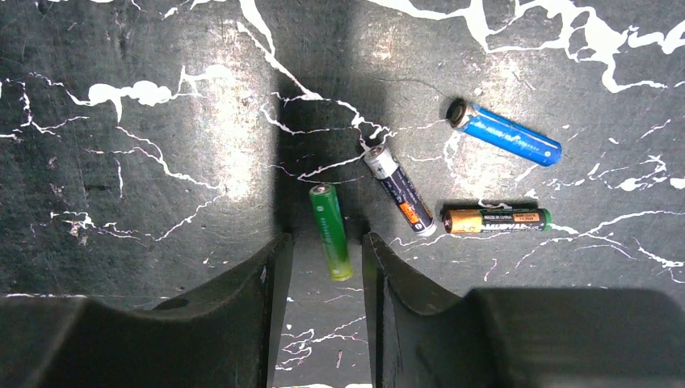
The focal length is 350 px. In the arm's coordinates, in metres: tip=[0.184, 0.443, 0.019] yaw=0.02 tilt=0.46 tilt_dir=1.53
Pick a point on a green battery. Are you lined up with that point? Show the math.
Green battery: at (321, 193)
Going straight down, the gripper lands at: (324, 239)
Gap right in the image ≈ -0.001 m
Gap up in the image ≈ 0.023 m
Image right, in the arm's axes = (cos(yaw), sin(yaw)) = (cos(0.02), sin(0.02)) = (1.000, 0.020)
Image up, in the arm's axes = (-sin(yaw), cos(yaw)) = (-0.020, 1.000)
Move = gap right × image right + gap up × image up = -0.001 × (1.000, 0.020) + 0.023 × (-0.020, 1.000) = (-0.001, 0.023) m
New position = tip + move = (0.184, 0.443) + (-0.001, 0.023) = (0.183, 0.466) m
Length of the move = √((-0.001)² + 0.023²) = 0.023 m
Lined up (within 0.02 m)? 0.023 ≥ 0.02, so no
